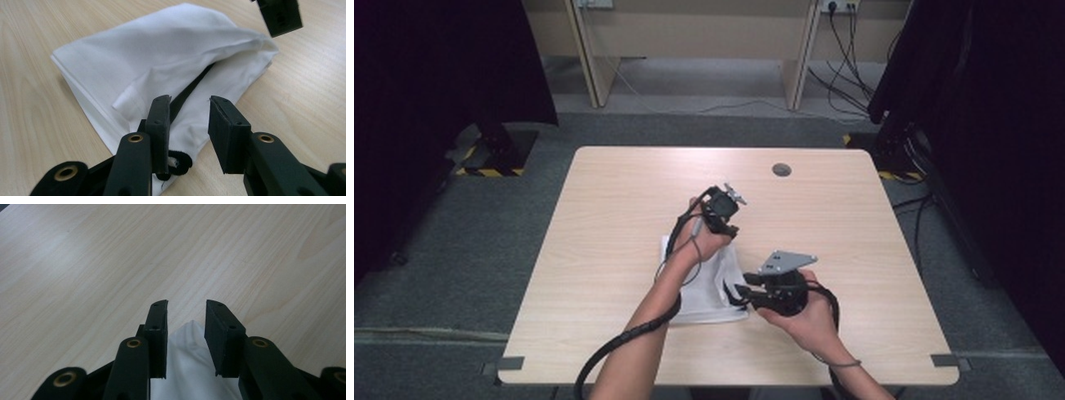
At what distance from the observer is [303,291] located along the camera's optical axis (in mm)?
157

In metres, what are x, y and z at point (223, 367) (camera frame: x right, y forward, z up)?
(0.021, 0.073, -0.027)

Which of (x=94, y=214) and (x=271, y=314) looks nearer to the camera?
(x=271, y=314)

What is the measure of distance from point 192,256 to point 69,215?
172 mm

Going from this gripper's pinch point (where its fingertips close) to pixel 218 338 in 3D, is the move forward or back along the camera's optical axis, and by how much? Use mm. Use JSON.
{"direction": "back", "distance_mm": 35}

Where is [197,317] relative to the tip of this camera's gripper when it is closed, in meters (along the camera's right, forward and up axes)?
(0.013, 0.048, -0.007)

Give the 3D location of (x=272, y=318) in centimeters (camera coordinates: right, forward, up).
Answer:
(8.6, 15.3, -1.4)

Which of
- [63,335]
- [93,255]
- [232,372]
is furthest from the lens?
[93,255]

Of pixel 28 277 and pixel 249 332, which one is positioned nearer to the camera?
pixel 249 332

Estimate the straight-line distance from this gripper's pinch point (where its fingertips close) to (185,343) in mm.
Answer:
35

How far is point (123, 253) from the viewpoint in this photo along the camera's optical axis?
0.644 ft

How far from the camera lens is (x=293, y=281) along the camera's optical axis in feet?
0.531

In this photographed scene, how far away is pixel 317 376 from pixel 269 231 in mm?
139

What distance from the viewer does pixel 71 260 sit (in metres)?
0.202

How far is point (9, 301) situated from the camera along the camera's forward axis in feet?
0.638

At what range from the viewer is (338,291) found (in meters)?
0.154

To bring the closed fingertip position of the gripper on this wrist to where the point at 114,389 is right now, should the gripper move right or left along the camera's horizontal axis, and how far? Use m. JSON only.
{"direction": "left", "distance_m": 0.026}

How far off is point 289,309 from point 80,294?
202mm

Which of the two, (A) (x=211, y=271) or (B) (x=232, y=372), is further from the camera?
(A) (x=211, y=271)

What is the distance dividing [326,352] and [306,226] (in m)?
0.124

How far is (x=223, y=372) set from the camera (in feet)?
0.241

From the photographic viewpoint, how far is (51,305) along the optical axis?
186 mm

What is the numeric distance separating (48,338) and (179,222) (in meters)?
0.184

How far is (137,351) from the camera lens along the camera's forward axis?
6.6 cm

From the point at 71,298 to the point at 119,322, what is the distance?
2.47 inches

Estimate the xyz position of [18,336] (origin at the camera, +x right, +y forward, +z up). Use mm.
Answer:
(-158, 179, -35)

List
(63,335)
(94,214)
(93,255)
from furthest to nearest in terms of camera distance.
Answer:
(94,214)
(93,255)
(63,335)
